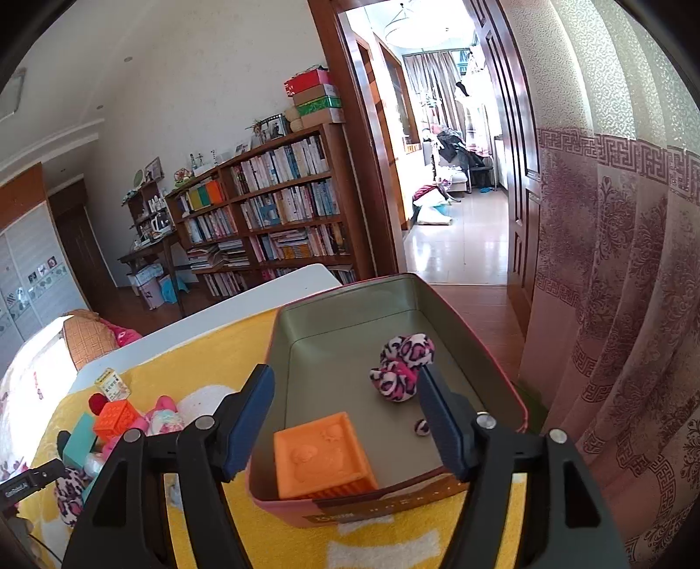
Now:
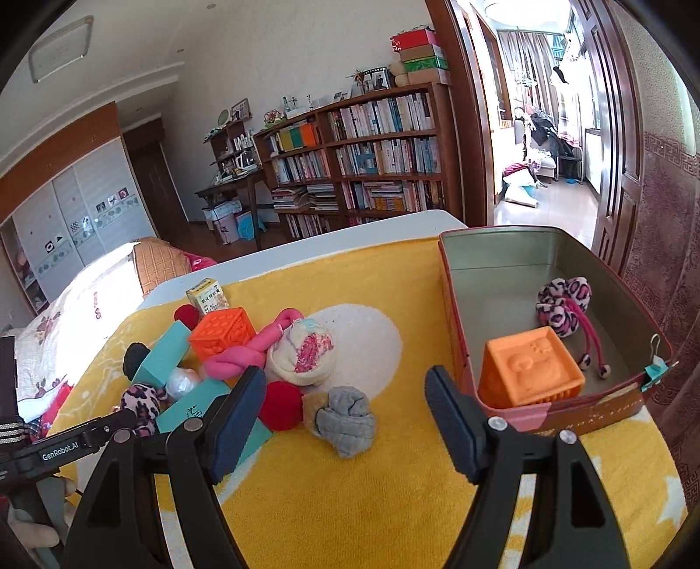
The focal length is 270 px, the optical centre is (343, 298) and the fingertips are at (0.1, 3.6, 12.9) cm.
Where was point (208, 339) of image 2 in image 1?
[104, 429]
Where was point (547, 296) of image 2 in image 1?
[384, 358]
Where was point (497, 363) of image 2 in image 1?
[277, 456]
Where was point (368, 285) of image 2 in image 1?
[231, 363]
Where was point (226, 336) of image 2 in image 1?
[116, 426]
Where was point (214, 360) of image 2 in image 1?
[107, 447]
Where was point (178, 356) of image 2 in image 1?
[90, 442]
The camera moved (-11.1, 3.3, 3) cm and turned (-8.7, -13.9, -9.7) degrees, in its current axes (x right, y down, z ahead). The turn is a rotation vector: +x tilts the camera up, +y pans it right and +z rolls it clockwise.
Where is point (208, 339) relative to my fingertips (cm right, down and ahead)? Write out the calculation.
In image 1: (104, 429)
Lens distortion: too large to triangulate
Depth ≈ 24.8 cm
Right of the camera ≈ -13.8 cm
Down from the camera ≈ 4.1 cm
From the fingertips = (right, down, depth) - fingertips = (-13.8, 4.1, 24.8) - (0.1, 3.6, 12.9) = (-13.9, 0.5, 11.9) cm
Between the fingers? no
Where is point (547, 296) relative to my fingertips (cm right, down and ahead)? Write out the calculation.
In image 1: (384, 358)
Lens distortion: too large to triangulate
Depth ≈ 21.3 cm
Right of the camera ≈ 20.3 cm
Down from the camera ≈ -0.2 cm
From the fingertips = (right, down, depth) - fingertips = (20.3, -0.2, 21.3) - (0.1, 3.6, 12.9) = (20.2, -3.8, 8.4) cm
Between the fingers? no
